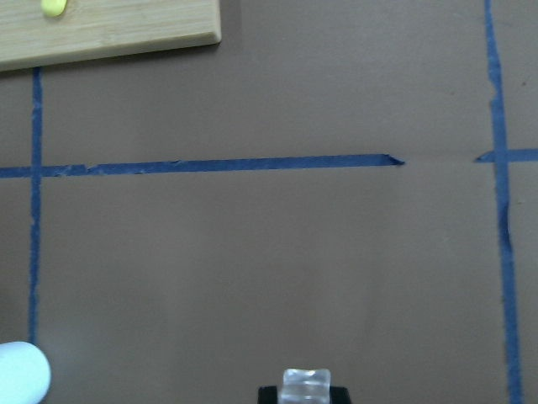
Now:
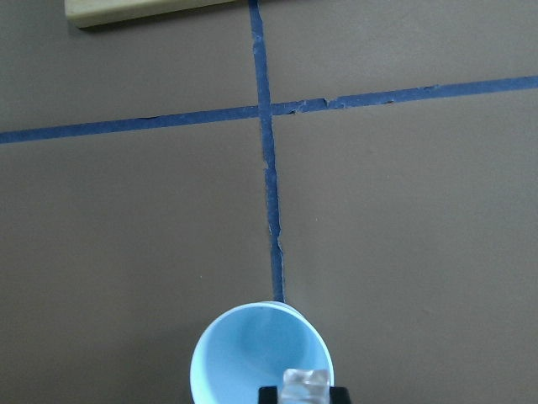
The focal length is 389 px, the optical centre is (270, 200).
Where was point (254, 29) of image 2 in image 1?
[34, 96]
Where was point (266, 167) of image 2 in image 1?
[32, 222]
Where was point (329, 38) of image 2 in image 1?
[96, 109]
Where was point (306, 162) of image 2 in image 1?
[64, 222]
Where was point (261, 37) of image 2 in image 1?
[39, 104]
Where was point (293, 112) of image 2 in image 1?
[59, 175]
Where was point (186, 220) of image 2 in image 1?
out of view
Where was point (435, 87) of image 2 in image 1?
[180, 162]
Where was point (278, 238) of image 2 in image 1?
[35, 287]
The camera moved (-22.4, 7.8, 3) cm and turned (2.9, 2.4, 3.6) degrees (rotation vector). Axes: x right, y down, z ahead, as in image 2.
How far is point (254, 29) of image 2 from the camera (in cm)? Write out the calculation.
Match in image 1: (34, 96)
Lens distortion: small
Without the rotation = (34, 96) rotated by (-2.9, -2.4, -3.6) degrees = (8, 130)
Disparity in x = 8 - 254 = -246 px
Pixels from centre = 8 - 270 = -262 px
Depth = (focal length · move right - pixels from centre · move ahead) / disparity = (389 · (-22.4) - (-262) · 3) / (-246) = (-8713.6 - (-786)) / (-246) = -7927.6 / (-246) = 32.2 cm
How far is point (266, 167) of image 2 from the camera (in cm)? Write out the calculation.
Match in image 1: (32, 222)
Lens distortion: small
Without the rotation = (32, 222) rotated by (-2.9, -2.4, -3.6) degrees = (10, 259)
Disparity in x = 10 - 266 = -256 px
Pixels from centre = 10 - 270 = -260 px
Depth = (focal length · move right - pixels from centre · move ahead) / disparity = (389 · (-22.4) - (-260) · 3) / (-256) = (-8713.6 - (-780)) / (-256) = -7933.6 / (-256) = 31.0 cm
